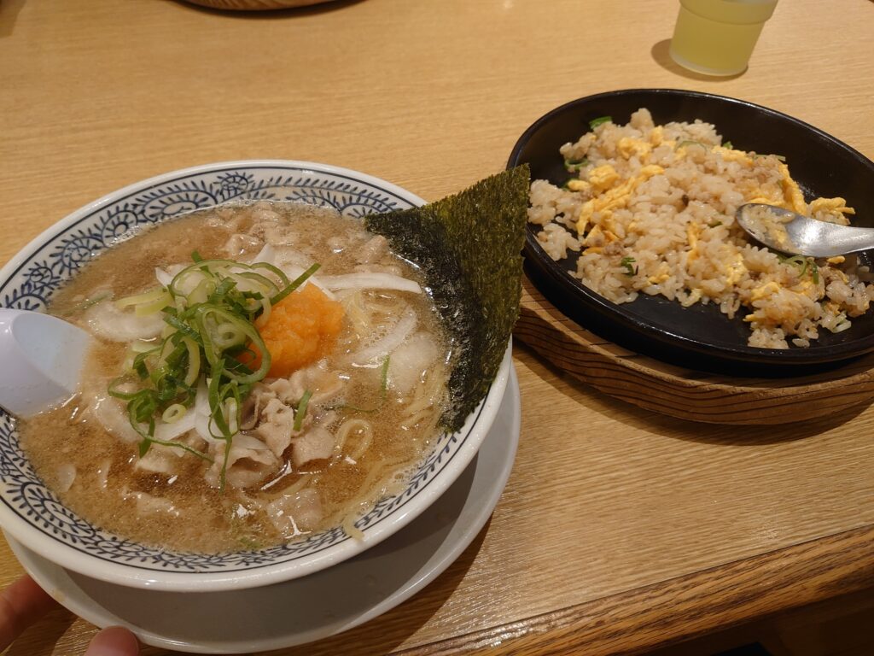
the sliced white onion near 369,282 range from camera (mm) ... 334
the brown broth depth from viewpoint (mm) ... 273
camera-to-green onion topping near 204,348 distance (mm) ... 273
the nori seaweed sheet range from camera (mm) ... 317
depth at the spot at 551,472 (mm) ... 324
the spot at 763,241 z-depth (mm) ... 413
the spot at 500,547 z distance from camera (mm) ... 300
